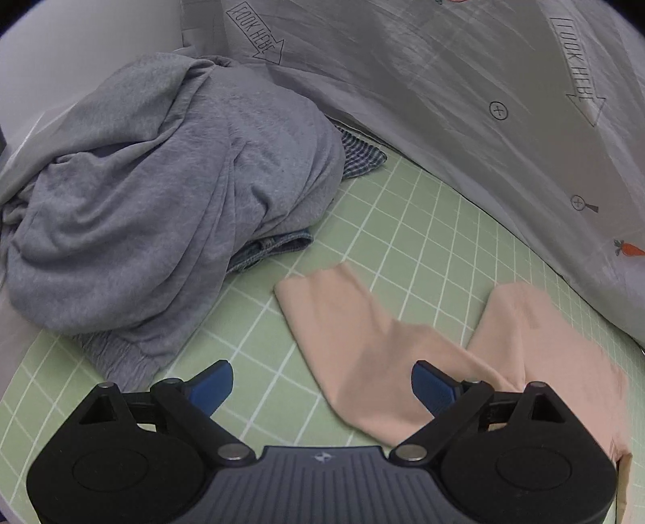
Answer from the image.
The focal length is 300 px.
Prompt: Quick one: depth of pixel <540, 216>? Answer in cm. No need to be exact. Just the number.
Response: 38

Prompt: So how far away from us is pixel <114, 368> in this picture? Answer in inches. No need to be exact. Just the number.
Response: 7

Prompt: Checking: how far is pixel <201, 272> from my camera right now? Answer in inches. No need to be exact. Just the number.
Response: 8

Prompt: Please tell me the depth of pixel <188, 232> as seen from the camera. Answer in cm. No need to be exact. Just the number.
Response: 18

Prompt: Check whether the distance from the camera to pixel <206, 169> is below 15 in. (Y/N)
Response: Y

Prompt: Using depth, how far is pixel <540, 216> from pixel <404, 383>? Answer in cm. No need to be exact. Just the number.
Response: 36

